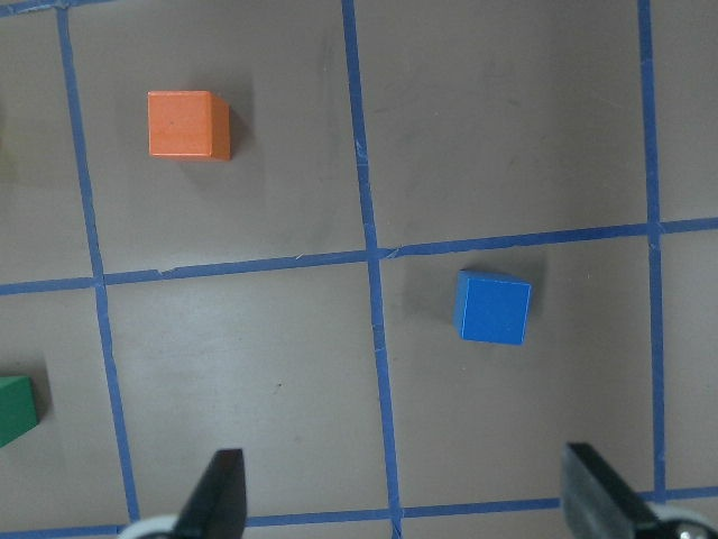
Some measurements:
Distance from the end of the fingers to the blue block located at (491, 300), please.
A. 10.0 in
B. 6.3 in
A.

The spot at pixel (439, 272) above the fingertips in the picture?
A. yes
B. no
A.

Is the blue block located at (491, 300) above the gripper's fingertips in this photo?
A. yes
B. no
A.

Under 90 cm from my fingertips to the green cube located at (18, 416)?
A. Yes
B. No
A.

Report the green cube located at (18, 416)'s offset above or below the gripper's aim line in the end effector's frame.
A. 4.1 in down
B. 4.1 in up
A.

